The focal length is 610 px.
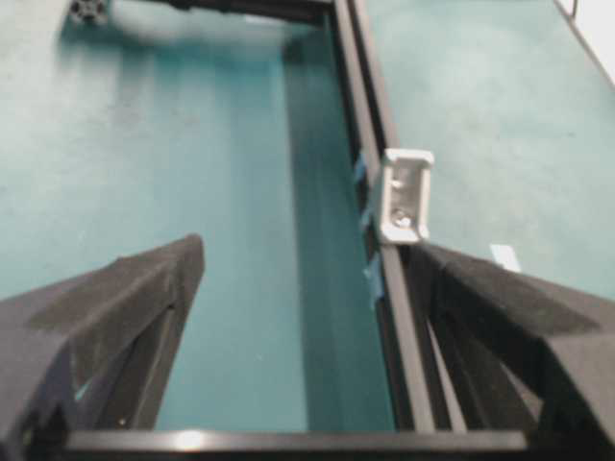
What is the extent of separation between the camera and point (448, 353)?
0.464ft

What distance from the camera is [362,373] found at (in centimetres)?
24.6

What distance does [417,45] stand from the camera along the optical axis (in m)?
0.421

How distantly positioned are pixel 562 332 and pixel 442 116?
29.3 cm

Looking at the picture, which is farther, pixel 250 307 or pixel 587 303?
pixel 250 307

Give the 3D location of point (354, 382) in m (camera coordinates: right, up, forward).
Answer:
(0.022, -0.062, 0.242)

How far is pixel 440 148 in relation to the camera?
0.351 meters

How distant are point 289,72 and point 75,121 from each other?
0.131 m

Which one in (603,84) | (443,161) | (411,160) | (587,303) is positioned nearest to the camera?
(587,303)

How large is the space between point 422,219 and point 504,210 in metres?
0.097

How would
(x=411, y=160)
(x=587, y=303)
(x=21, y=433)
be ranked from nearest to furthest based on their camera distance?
(x=21, y=433), (x=587, y=303), (x=411, y=160)

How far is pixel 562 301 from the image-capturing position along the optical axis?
109 millimetres

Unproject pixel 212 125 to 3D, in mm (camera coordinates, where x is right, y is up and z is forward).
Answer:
(-46, 55, 330)

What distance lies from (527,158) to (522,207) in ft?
0.143

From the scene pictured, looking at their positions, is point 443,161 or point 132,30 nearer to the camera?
point 443,161

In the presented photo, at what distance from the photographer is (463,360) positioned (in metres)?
0.135

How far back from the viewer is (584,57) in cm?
45.1

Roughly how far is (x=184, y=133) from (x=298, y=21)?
0.117m

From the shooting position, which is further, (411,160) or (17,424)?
(411,160)

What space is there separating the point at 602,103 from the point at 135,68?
12.04 inches

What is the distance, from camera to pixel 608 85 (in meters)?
0.428

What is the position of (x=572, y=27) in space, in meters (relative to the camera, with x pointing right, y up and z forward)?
(0.217, 0.157, 0.479)

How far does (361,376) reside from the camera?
24.5 cm
